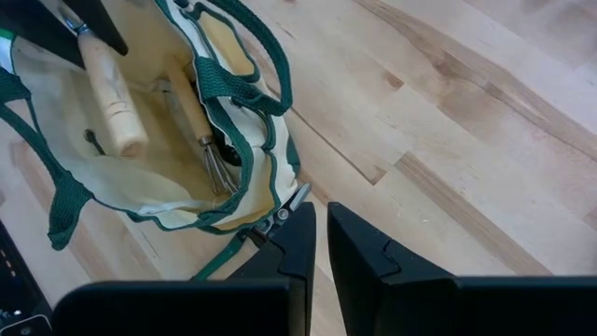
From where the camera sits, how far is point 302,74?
30.5 centimetres

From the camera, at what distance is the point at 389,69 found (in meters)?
0.282

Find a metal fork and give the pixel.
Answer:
[207, 147]

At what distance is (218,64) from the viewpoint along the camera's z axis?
0.548ft

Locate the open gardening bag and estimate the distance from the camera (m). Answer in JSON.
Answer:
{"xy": [60, 188], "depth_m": 0.177}

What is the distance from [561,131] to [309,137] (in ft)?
0.677

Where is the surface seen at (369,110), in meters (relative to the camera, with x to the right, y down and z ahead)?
(0.068, -0.051, 0.283)

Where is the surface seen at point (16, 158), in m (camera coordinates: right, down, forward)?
(-0.375, -0.010, 0.402)

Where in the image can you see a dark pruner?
[281, 214]

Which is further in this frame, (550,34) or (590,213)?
(550,34)

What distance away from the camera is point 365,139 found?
0.281 metres

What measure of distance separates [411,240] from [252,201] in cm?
15.4

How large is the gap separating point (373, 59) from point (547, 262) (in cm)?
22.0

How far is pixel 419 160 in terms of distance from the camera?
0.266 metres

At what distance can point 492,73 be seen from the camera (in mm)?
258

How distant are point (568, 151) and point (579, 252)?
3.04 inches

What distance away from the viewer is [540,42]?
25.0 cm

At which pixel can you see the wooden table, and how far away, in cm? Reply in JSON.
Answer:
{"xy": [448, 122], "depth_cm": 26.3}

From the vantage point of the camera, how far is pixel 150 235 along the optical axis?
1.090 feet

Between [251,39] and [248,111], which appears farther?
[251,39]

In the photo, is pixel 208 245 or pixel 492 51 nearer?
pixel 492 51
